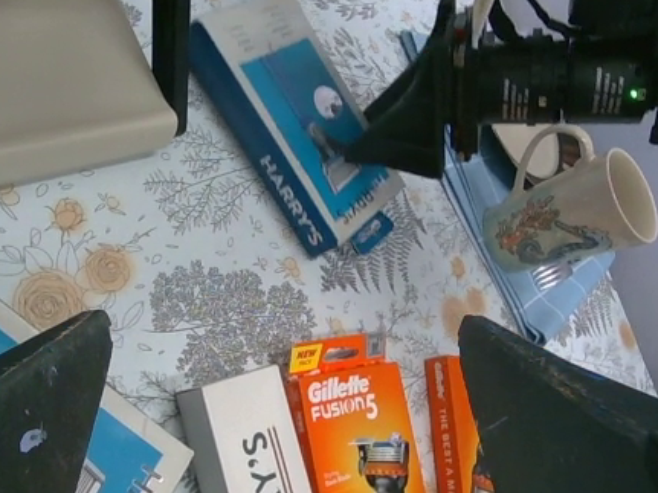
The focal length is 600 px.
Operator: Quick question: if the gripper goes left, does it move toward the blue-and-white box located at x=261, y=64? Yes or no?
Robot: Yes
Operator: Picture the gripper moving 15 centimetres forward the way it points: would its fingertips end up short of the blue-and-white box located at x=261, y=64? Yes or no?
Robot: Yes
